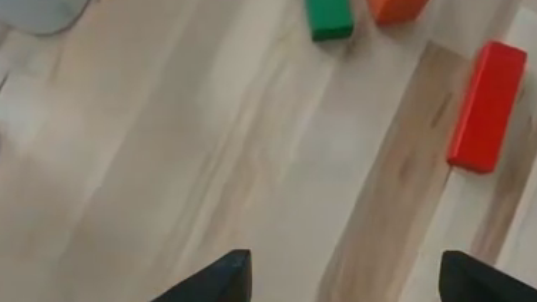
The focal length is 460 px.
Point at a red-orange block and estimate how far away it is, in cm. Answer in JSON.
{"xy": [475, 147], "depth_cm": 25.6}
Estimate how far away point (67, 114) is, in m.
0.253
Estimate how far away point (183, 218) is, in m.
0.249
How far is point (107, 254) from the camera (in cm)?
24.3
